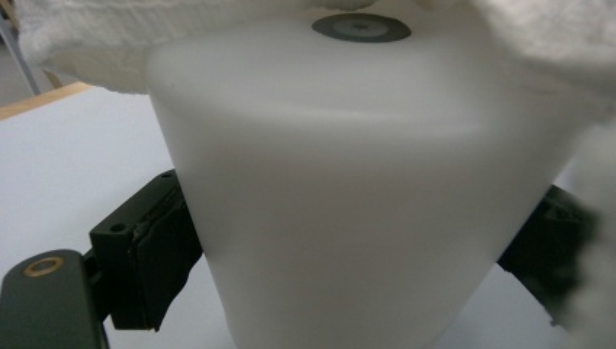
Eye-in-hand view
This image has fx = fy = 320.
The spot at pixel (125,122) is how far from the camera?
Estimated at 27.0 cm.

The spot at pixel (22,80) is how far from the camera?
Estimated at 193.4 cm.

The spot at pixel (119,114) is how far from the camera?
Estimated at 28.1 cm.

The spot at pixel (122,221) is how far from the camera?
Estimated at 7.0 cm.

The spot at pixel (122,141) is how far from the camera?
Estimated at 24.8 cm.

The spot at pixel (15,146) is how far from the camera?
Estimated at 25.5 cm.

